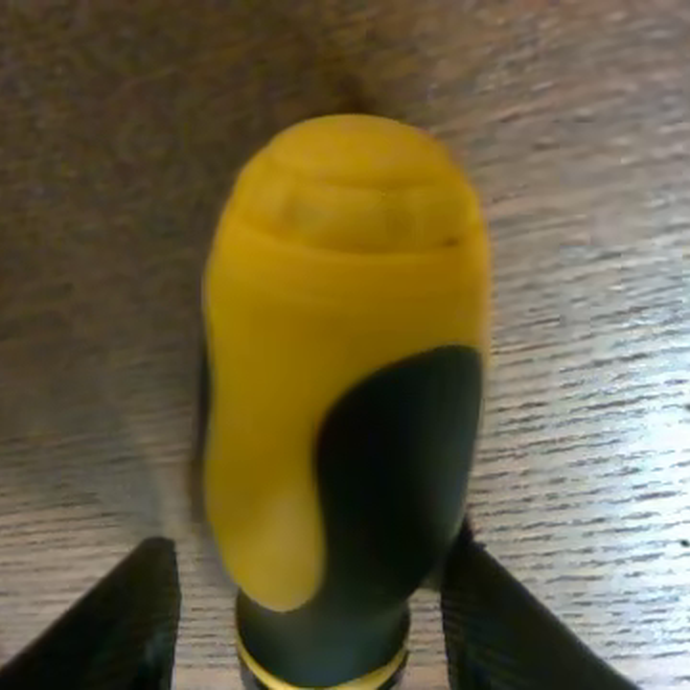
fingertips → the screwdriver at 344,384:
0.041 m.
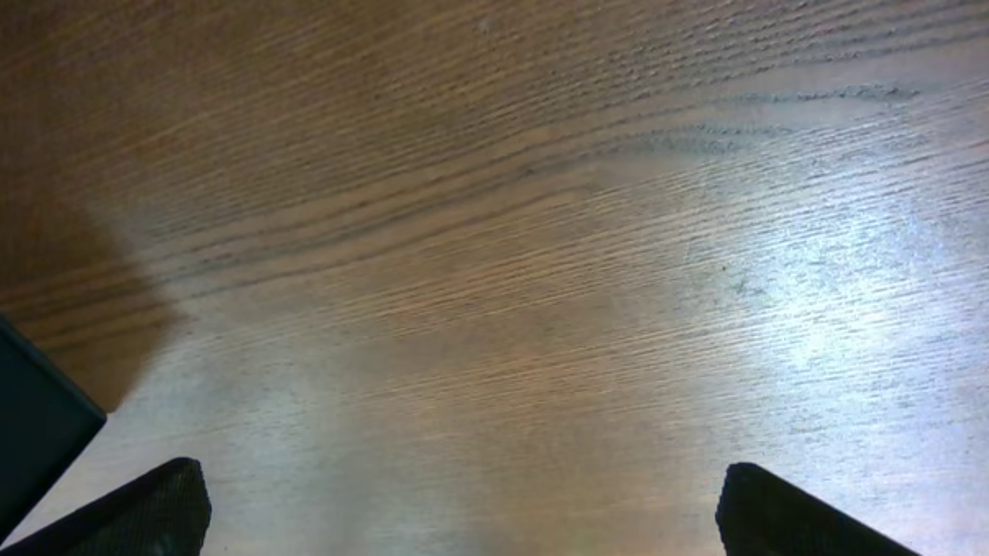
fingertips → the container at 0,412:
0.258 m.
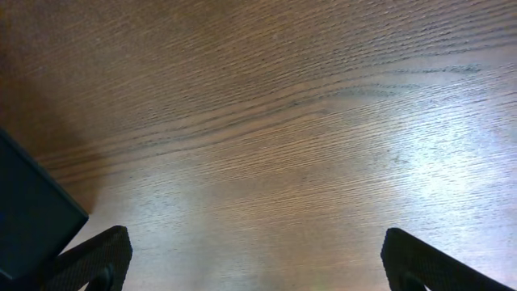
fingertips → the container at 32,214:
0.258 m.
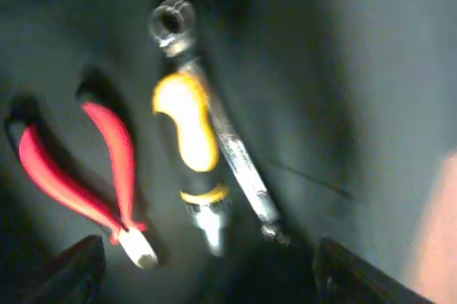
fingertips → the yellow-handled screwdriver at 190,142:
0.060 m.
